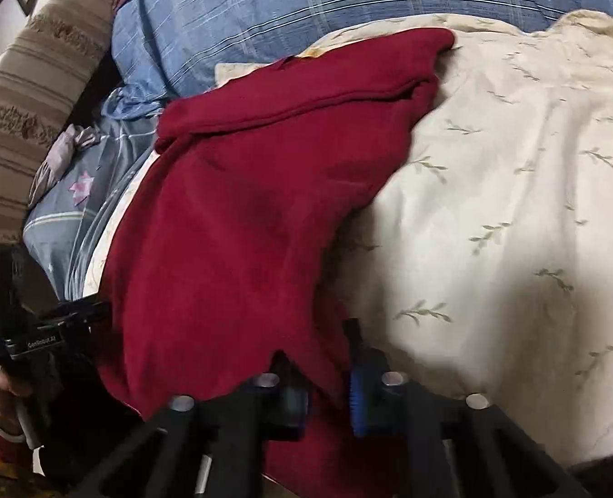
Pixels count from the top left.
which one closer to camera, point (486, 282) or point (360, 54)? Point (486, 282), I think.
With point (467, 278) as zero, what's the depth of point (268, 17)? 261 mm farther.
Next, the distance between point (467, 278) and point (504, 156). 75 mm or so.
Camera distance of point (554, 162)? 98 mm, roughly.
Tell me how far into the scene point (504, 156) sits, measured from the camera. Depth: 118 mm.
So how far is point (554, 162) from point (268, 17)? It comes to 487 mm.
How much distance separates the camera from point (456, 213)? Roughly 116 mm from the viewpoint.
